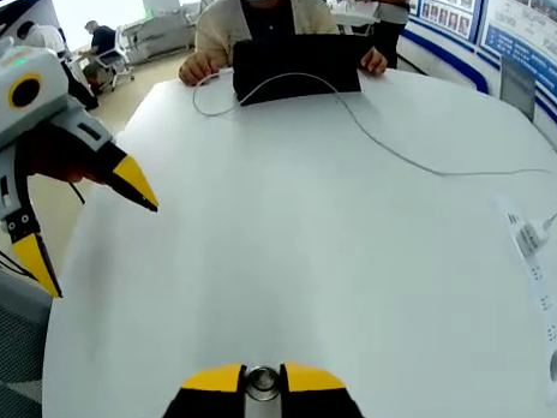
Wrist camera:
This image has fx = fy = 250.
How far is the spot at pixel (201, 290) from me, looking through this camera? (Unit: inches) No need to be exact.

8 in.

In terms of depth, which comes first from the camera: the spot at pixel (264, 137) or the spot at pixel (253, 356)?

The spot at pixel (253, 356).

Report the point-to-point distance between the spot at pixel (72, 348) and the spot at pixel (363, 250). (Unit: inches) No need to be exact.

12 in.

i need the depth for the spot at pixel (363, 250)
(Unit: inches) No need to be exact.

9 in.

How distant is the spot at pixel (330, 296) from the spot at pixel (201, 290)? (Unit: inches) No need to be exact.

4 in.

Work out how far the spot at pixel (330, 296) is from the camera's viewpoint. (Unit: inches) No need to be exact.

8 in.

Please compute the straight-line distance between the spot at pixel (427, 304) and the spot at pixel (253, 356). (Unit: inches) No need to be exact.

6 in.

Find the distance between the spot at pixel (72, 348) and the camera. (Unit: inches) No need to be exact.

6 in.

